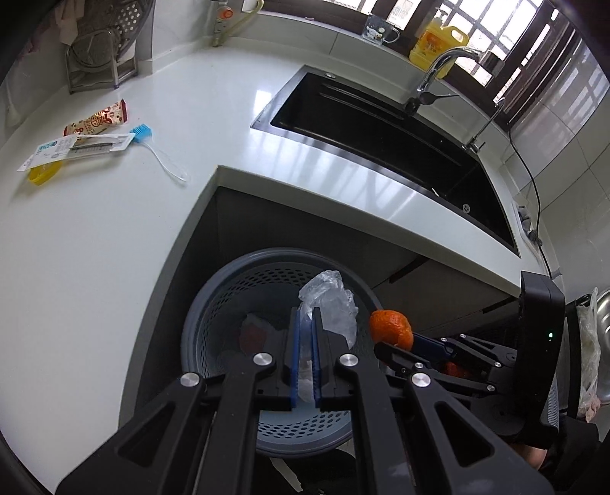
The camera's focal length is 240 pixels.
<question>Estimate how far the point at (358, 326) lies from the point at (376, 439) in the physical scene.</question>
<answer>30.6 centimetres.</answer>
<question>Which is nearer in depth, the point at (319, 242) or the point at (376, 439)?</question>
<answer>The point at (376, 439).</answer>
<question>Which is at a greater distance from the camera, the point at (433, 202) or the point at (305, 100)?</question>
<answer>The point at (305, 100).</answer>
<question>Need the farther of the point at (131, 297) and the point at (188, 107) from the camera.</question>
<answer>The point at (188, 107).</answer>
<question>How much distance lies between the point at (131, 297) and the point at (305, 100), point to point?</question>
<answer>65.0 centimetres.</answer>
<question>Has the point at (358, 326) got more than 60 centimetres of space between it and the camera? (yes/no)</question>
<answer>No.</answer>
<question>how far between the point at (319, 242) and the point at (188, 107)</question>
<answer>32.7 centimetres.</answer>
